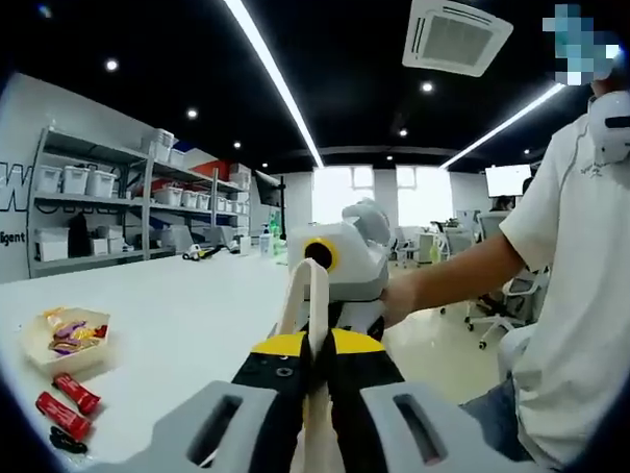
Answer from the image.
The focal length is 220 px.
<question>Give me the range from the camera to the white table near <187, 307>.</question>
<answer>1.4 feet</answer>
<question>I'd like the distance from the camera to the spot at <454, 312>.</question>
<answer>6.8 feet</answer>
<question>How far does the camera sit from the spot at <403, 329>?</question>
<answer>6.1 feet</answer>
